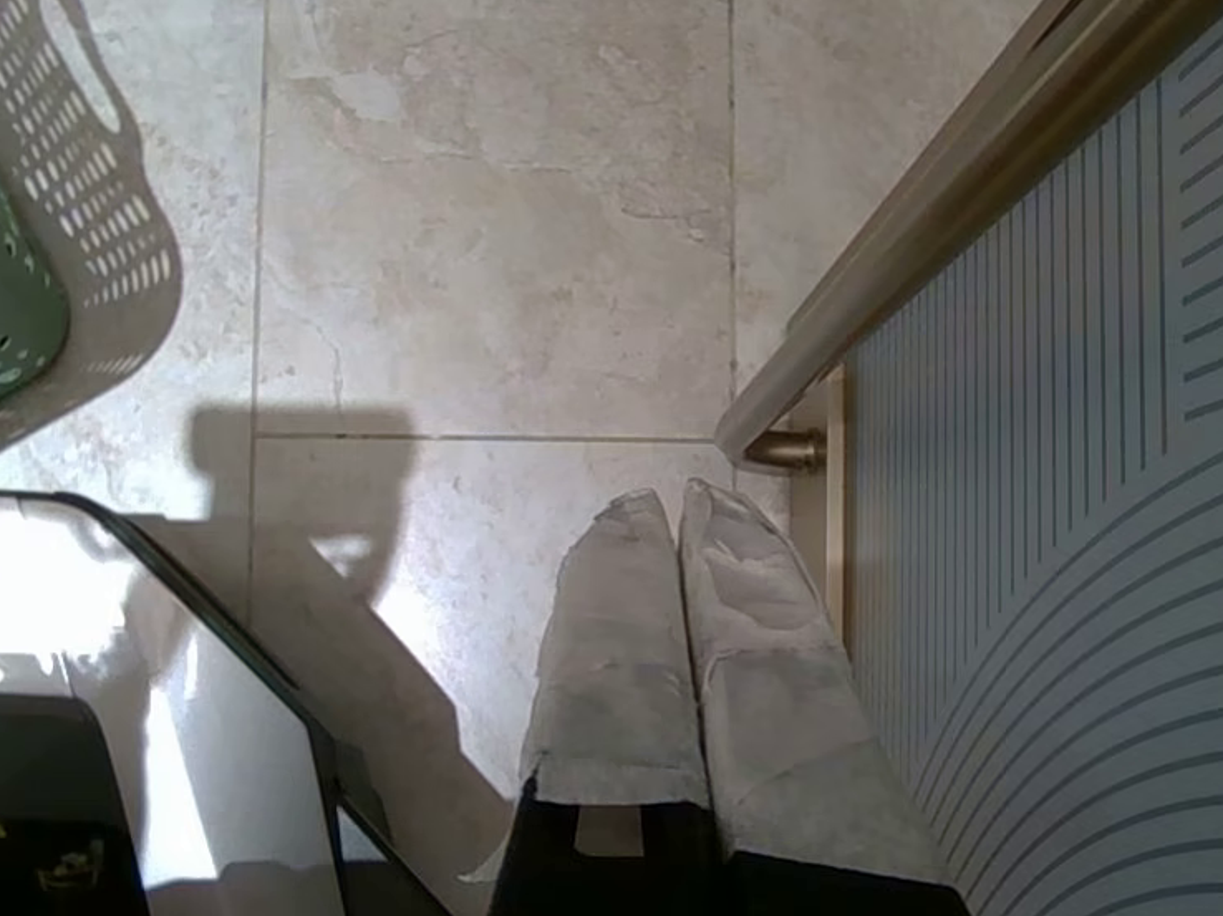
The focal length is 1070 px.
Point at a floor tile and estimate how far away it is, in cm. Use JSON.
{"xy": [496, 106], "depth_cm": 74.4}
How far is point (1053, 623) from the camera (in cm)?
37.6
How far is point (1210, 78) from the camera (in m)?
0.289
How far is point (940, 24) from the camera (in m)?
0.757
